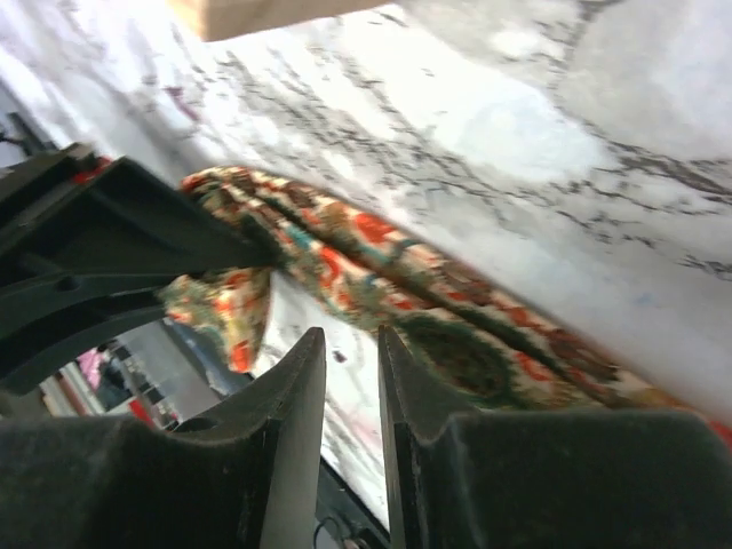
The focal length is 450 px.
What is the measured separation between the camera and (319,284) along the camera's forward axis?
18.9 centimetres

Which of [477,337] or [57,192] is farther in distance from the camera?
[57,192]

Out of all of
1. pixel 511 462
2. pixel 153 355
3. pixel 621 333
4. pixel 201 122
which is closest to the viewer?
pixel 511 462

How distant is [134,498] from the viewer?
3.7cm

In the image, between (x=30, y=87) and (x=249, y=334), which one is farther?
(x=30, y=87)

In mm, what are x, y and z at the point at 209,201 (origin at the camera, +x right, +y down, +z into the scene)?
(-76, -36, 213)

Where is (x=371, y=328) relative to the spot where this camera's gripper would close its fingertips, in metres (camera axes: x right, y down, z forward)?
(0.007, 0.001, 0.027)

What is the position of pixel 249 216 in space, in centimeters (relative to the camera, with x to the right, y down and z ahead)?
(-5.3, -2.7, 20.1)

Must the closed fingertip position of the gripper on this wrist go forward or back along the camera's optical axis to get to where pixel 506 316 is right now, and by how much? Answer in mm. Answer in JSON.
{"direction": "back", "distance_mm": 19}

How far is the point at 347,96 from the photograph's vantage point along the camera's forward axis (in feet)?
0.446

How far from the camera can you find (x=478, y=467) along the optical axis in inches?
1.26

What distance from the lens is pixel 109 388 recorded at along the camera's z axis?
201.3 cm

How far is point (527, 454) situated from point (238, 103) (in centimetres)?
18.1

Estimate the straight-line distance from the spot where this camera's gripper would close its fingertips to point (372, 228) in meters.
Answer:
0.037

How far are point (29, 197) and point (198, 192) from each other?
0.067 metres

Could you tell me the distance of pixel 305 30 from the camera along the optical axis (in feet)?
0.440

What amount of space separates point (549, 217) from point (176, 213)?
0.163 metres

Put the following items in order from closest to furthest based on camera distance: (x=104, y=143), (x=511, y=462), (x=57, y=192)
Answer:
1. (x=511, y=462)
2. (x=57, y=192)
3. (x=104, y=143)

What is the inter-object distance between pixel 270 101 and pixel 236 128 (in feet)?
0.111

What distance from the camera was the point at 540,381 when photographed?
5.01 inches

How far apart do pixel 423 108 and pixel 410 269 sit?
52mm

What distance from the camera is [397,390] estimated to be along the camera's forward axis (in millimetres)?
91

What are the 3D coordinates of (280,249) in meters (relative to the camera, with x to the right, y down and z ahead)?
(-0.039, -0.012, 0.201)

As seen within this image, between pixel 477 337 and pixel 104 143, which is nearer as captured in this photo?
pixel 477 337

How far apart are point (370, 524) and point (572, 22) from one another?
13.73 inches

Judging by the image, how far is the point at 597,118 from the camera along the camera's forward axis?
90 mm

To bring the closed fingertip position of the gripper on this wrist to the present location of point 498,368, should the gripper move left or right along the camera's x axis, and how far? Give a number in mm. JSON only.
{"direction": "right", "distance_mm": 45}
